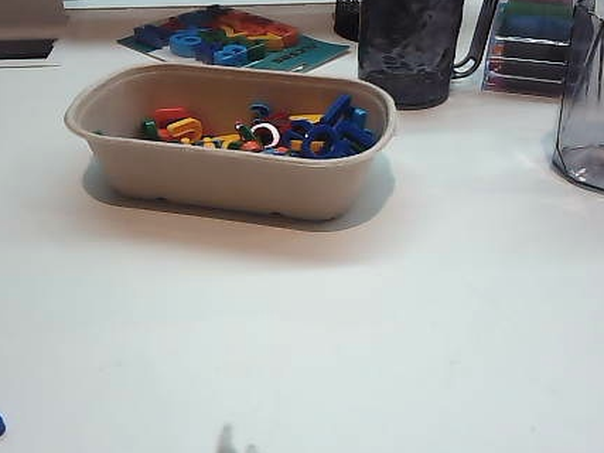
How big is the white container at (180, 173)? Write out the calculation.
Physical size: about 17.0 cm
Edge pixels: (67, 123), (376, 154)
Size in the image = sqrt((376 - 67)^2 + (154 - 123)^2) = 311 px
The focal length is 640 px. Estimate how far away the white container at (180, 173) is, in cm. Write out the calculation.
Distance = focal length * physical size / size in the image = 640 * 17.0 / 311 = 35.0 cm
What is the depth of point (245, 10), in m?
0.676
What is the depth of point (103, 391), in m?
0.266
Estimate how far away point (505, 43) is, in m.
0.499
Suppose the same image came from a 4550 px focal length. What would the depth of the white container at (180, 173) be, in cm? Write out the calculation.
Distance = focal length * physical size / size in the image = 4550 * 17.0 / 311 = 248.7 cm
